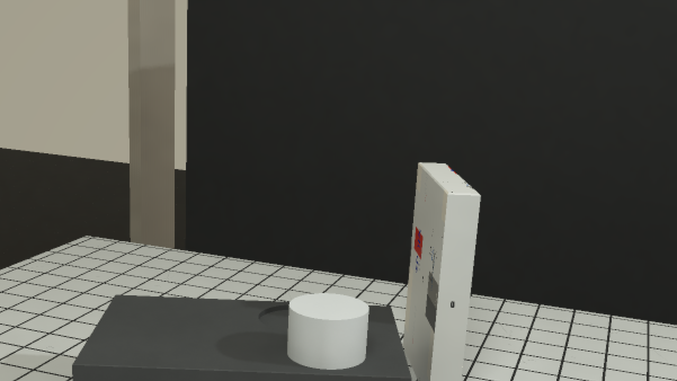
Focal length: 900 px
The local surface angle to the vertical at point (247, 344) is 90 deg.
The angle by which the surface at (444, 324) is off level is 90 deg.
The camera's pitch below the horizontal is 12 deg.
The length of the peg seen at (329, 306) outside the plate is 27 millimetres.
